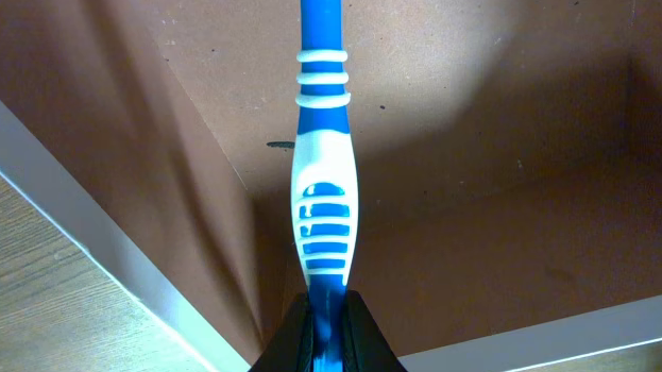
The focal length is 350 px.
Seen from the camera, which is farther off, point (412, 188) or point (207, 358)?

Point (412, 188).

Can you tell how far point (307, 82) is from the camera in millimeters?

73 millimetres.

Give the depth of point (395, 171) relative to the camera. Use millimeters.

179 millimetres.

Is the camera more than 50 millimetres away from point (323, 82)? Answer yes or no.

Yes.

